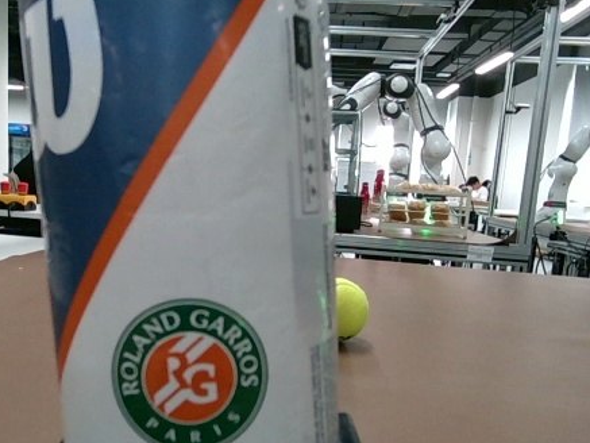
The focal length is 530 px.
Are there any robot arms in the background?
Yes, there are white robot arms in the background.
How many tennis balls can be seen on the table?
There is one tennis ball visible on the table.
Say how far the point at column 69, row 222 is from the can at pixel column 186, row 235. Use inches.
0.9 inches
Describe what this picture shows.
A Roland Garros container in white, blue and orange stands close to the camera on a brown table with a yellow-green ball partly behind it, and white robot arms and metal frames are in the room beyond.
